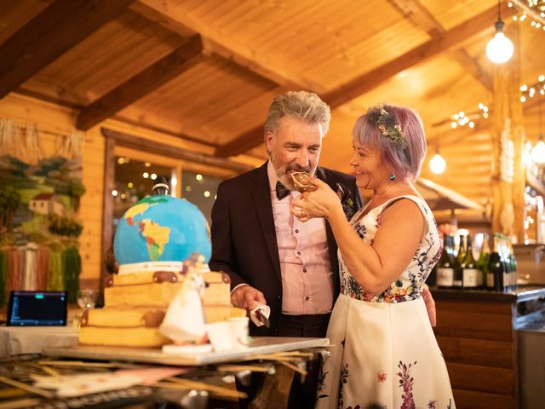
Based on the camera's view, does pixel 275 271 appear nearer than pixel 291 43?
Yes

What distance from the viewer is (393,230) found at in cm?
181

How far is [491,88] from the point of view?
10734mm

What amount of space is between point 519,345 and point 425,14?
479 centimetres

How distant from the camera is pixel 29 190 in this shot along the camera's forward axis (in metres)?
6.17

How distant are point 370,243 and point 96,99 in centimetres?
551

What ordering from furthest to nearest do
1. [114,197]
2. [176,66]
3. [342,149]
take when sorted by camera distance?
[342,149]
[114,197]
[176,66]

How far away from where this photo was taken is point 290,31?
6961 mm

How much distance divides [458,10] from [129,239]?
7.71 m

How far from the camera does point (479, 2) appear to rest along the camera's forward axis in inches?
314

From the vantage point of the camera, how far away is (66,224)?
6.40 m

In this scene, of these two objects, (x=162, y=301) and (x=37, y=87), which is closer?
(x=162, y=301)

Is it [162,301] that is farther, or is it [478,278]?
[478,278]

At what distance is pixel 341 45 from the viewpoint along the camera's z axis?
7.68 metres

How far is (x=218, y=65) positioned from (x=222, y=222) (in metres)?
4.97

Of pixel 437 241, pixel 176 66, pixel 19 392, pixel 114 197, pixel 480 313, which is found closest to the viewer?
pixel 19 392

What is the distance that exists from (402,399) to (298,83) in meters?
6.37

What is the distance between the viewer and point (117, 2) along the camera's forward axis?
4770 mm

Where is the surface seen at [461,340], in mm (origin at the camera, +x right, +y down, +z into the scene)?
(1303, 938, 4164)

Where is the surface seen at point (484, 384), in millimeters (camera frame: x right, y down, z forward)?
(1401, 1188, 3975)

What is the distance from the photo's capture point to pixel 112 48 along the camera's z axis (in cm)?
612

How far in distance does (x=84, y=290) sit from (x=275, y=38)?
3953 mm

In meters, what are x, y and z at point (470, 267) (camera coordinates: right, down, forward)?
(1.53, 0.48, 4.64)
